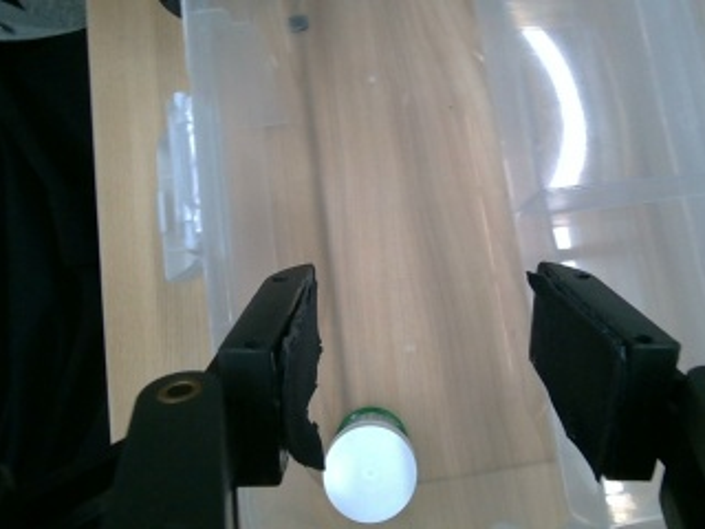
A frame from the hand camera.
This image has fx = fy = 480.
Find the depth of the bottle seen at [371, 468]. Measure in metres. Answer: 0.201
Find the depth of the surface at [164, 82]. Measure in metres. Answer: 0.298
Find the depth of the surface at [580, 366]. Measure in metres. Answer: 0.078
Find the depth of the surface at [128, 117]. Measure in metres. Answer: 0.296
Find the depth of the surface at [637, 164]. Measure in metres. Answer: 0.274
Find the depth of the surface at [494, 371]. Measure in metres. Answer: 0.261
